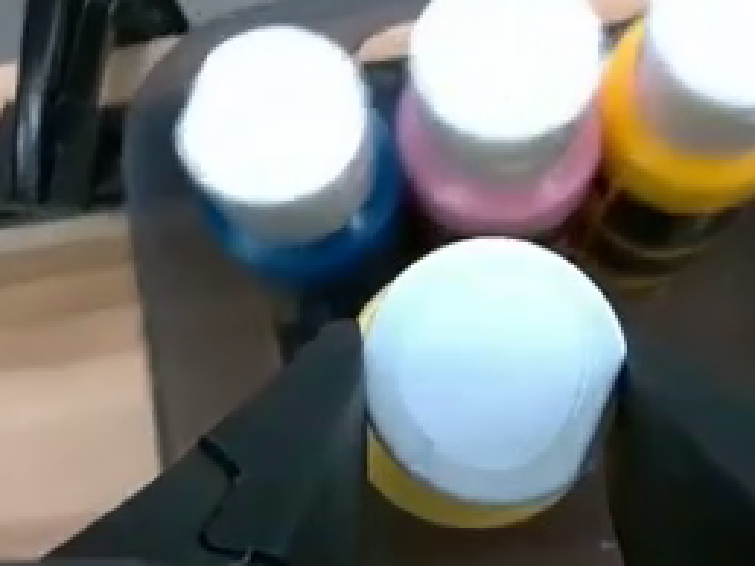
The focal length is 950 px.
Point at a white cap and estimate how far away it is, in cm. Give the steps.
Position in the image: (494, 348)
Edges: (440, 492), (531, 243)
Size in pixels = sqrt((531 - 440)^2 + (492 - 243)^2) = 265 px
Actual size: about 2.7 cm
Distance = focal length * actual size / size in pixels = 950 * 2.7 / 265 = 9.7 cm
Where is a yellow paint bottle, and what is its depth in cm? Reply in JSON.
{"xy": [721, 71], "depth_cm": 12.8}
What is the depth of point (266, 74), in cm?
13.2
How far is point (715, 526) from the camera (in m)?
0.070
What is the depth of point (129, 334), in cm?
23.0
